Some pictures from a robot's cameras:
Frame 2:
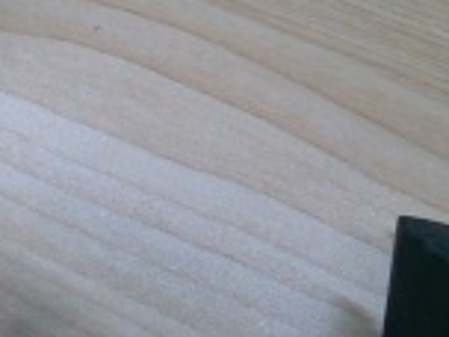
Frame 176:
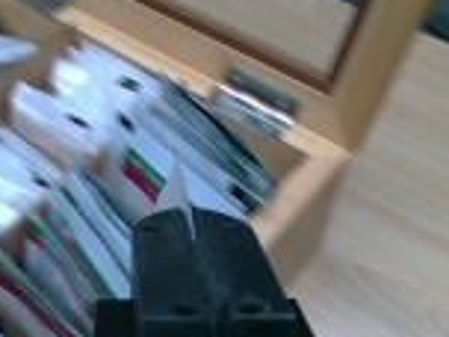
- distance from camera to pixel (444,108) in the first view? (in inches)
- 5.5 inches.
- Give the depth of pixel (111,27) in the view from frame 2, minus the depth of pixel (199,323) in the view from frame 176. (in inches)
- 2.5 inches.
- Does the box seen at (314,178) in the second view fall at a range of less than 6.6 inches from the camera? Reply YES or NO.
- NO.
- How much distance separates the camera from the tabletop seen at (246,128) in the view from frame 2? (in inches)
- 5.2 inches.
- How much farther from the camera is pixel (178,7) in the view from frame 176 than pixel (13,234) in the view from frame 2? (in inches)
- 7.8 inches.
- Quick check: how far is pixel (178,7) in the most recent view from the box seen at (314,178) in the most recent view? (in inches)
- 4.2 inches.
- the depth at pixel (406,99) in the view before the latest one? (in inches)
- 5.5 inches.
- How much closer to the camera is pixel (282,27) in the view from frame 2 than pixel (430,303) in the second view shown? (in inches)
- 6.5 inches.
